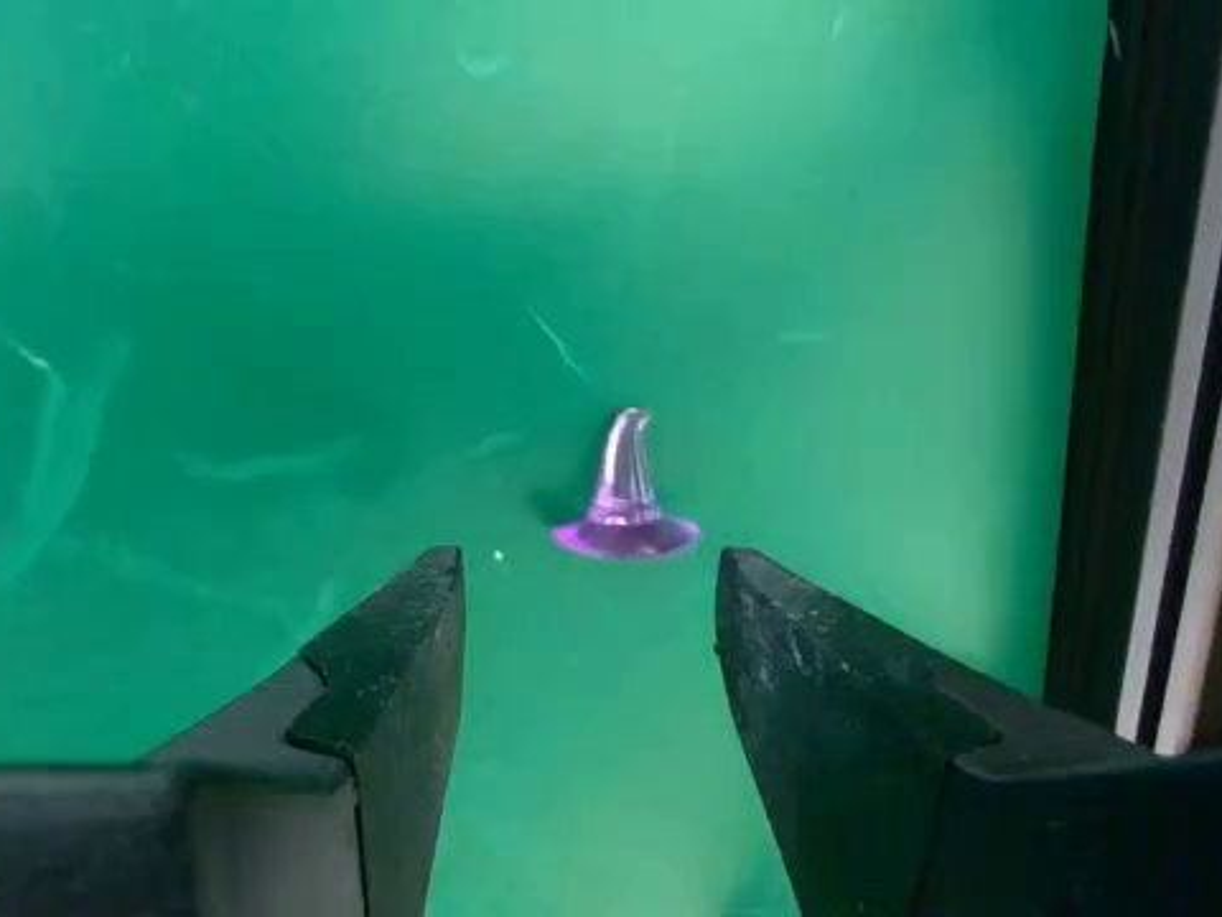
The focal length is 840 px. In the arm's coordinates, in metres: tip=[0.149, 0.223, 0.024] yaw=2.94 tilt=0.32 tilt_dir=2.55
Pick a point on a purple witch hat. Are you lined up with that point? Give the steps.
Purple witch hat: at (619, 497)
Where the gripper would land: (549, 493)
Gap right in the picture ≈ 0.012 m
Gap up in the picture ≈ -0.002 m
Picture right, in the arm's axes = (cos(yaw), sin(yaw)) = (cos(2.94), sin(2.94)) = (-0.980, 0.200)
Picture up, in the arm's axes = (-sin(yaw), cos(yaw)) = (-0.200, -0.980)
Move = gap right × picture right + gap up × picture up = 0.012 × (-0.980, 0.200) + (-0.002) × (-0.200, -0.980) = (-0.011, 0.004) m
Target = tip + move = (0.149, 0.223) + (-0.011, 0.004) = (0.138, 0.227) m
Length of the move = √((-0.011)² + 0.004²) = 0.012 m
Lined up (within 0.02 m)? 0.012 < 0.02, so yes
